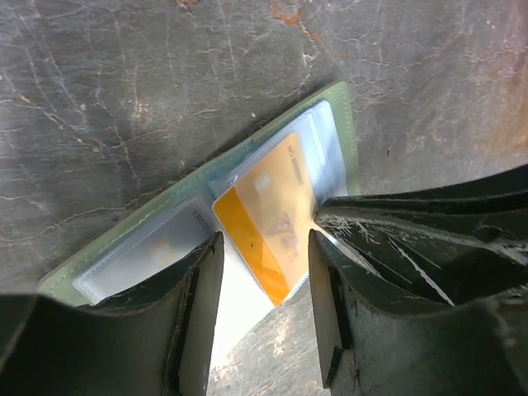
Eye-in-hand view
In order to align with the pale green card holder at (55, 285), should the arm translate left or right?
left
Determine the axial distance between the fingertips and the gold-orange credit card. [centimeters]
1.3
